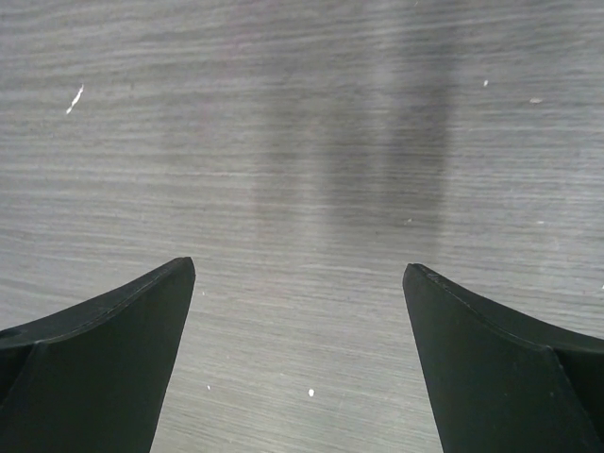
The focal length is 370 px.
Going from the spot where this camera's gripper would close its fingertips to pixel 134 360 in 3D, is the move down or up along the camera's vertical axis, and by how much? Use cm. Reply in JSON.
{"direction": "down", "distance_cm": 1.9}

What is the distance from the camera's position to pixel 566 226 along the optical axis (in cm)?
16.5

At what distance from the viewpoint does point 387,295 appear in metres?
0.203

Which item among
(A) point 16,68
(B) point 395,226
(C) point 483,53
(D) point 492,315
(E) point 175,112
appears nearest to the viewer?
(D) point 492,315

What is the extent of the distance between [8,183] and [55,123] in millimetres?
74

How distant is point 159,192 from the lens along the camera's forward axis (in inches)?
9.05

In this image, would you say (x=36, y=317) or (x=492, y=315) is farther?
(x=36, y=317)

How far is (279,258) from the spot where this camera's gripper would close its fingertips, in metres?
0.068

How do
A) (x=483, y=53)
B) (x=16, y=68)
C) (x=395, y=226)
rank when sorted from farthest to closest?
(x=16, y=68)
(x=395, y=226)
(x=483, y=53)

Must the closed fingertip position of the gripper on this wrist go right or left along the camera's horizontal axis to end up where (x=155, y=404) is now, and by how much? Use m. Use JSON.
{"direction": "left", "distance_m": 0.043}

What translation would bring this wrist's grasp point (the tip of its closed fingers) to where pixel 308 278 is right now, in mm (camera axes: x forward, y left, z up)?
(66, -6, -13)

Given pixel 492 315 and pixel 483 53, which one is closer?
pixel 492 315

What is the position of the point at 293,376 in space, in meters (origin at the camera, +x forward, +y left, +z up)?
(0.241, 0.007, -0.098)

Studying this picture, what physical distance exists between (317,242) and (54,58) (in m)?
0.197

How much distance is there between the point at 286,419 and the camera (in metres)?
0.254

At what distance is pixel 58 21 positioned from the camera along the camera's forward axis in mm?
215

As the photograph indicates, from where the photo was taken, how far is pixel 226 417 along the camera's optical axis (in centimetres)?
27.3

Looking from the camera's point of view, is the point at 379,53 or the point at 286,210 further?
the point at 286,210

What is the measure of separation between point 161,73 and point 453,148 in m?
0.160

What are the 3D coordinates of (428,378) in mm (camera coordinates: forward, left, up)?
(120, -41, -50)

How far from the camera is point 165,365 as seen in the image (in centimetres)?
12.2

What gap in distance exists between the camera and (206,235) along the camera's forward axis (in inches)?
8.99

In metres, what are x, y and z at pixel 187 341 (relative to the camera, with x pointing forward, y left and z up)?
(0.261, 0.082, -0.082)

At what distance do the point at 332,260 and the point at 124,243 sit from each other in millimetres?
147

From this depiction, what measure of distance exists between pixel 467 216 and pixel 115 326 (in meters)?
0.155

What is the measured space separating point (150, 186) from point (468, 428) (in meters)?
0.209

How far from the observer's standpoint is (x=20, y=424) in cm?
6.3
